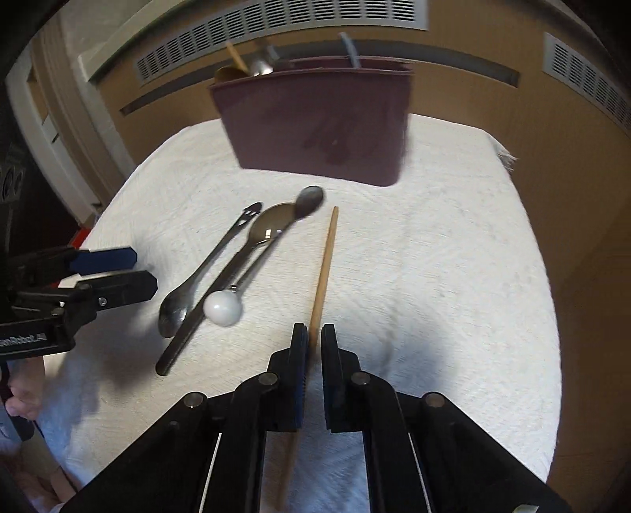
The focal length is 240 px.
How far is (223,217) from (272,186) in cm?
5.5

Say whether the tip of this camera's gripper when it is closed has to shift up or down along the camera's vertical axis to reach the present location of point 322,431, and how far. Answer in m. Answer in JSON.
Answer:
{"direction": "down", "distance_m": 0.046}

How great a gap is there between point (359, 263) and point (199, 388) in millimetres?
130

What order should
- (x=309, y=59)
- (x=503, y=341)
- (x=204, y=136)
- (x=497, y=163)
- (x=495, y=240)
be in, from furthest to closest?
1. (x=204, y=136)
2. (x=497, y=163)
3. (x=309, y=59)
4. (x=495, y=240)
5. (x=503, y=341)

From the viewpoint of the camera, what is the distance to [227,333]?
0.141 meters

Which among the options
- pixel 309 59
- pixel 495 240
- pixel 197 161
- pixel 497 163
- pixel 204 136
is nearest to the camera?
pixel 495 240

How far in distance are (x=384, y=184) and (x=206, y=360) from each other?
0.195 meters

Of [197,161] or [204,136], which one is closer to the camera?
[197,161]

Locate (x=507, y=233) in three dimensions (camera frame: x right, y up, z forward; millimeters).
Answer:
(161, 28, 154)

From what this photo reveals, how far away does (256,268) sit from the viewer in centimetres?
16.6

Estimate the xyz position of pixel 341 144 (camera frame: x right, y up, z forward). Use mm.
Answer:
(22, 101, 181)

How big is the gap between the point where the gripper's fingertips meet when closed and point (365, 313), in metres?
0.031

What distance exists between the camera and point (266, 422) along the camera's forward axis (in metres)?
0.063

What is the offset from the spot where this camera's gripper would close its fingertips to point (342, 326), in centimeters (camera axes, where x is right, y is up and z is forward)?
(1.5, 0.3, 0.6)

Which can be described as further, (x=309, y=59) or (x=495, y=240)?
(x=309, y=59)

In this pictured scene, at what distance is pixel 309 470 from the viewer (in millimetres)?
91

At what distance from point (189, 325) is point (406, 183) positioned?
21.1cm

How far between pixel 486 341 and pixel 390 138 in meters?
0.157

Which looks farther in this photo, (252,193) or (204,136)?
(204,136)

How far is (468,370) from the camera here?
10.7 centimetres

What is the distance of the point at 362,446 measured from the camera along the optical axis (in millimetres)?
96

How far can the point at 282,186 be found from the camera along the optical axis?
0.218 metres

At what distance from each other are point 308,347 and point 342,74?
17.8 centimetres

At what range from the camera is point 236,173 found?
245mm

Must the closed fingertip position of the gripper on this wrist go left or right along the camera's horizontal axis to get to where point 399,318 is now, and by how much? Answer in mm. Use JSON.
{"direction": "right", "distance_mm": 48}

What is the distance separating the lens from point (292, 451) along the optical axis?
0.098 m

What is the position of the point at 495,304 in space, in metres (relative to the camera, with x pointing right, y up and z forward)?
(0.119, -0.024, 0.125)
